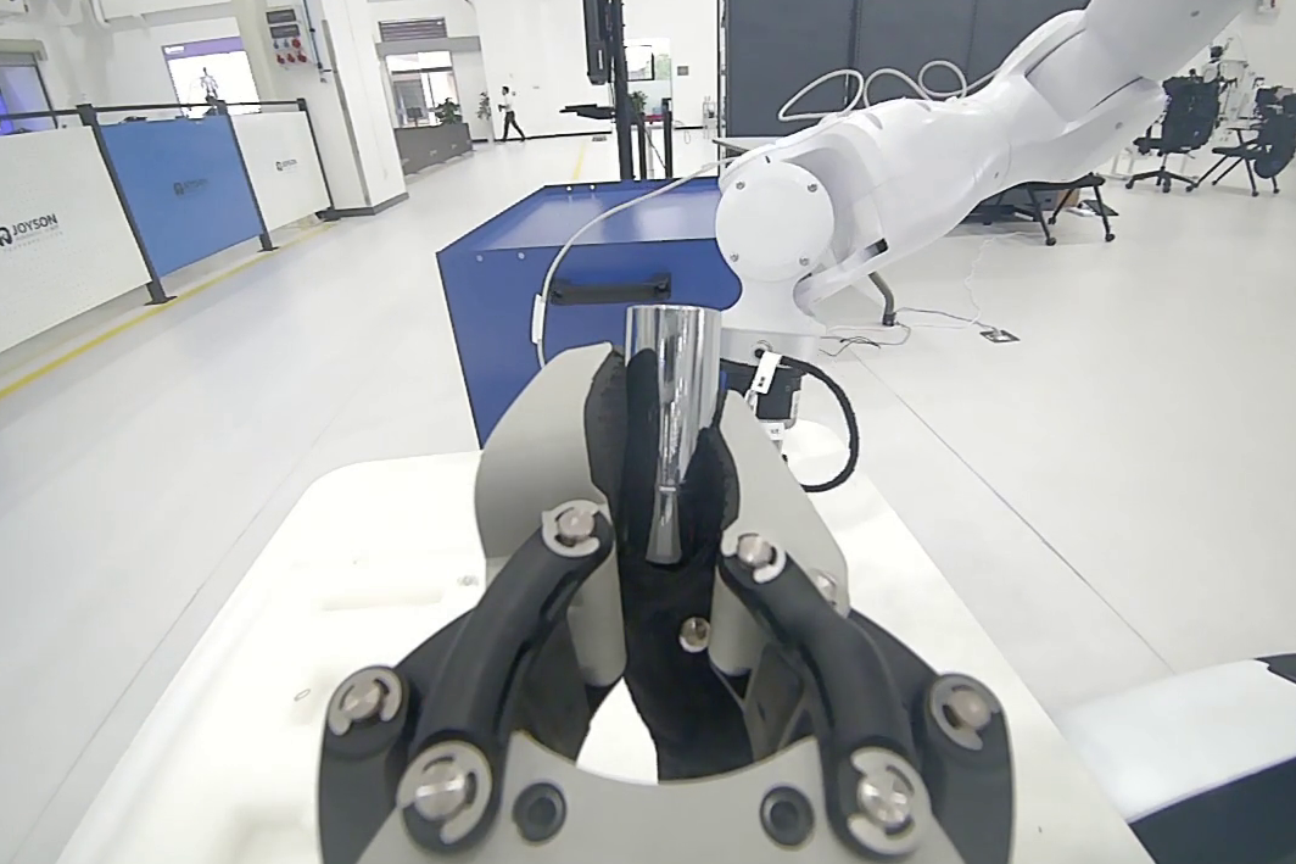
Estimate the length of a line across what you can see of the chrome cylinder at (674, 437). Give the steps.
True size ≈ 4.9 cm
Edges: (671, 305), (677, 560)
Size in pixels = √((677 - 671)² + (560 - 305)²) = 255 px
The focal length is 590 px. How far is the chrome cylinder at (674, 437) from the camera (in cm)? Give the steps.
Depth = focal length × true size / size in pixels = 590 × 4.9 / 255 = 11.3 cm
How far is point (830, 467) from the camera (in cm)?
61.7
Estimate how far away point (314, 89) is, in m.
5.125
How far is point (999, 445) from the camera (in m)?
1.774
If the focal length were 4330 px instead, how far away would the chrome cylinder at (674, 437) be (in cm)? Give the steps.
Depth = focal length × true size / size in pixels = 4330 × 4.9 / 255 = 83.2 cm
